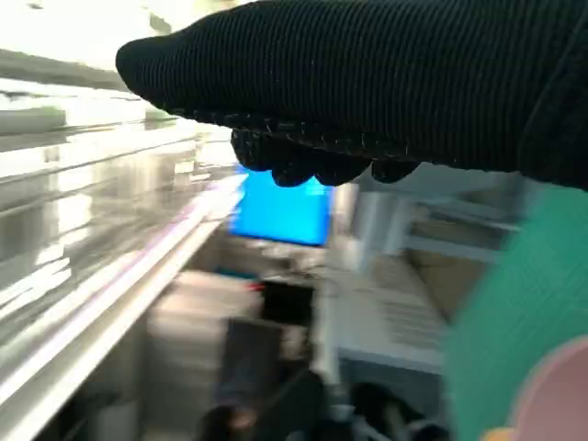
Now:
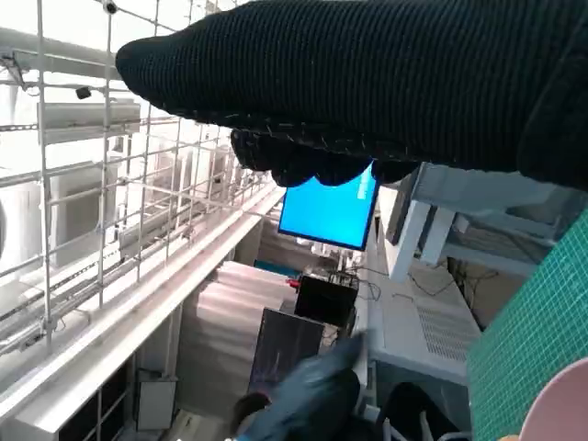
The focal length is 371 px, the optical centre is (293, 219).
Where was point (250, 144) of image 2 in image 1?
on the gripper
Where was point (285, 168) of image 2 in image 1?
on the gripper
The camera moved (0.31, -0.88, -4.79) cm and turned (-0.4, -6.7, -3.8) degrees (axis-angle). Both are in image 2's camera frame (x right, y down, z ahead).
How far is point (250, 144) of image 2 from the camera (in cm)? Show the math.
Match in image 1: it moves with the camera, so can't triangulate
Depth by eye ≈ 10.5 cm
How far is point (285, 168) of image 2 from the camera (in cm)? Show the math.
Match in image 1: it moves with the camera, so can't triangulate
Depth by eye ≈ 11.3 cm
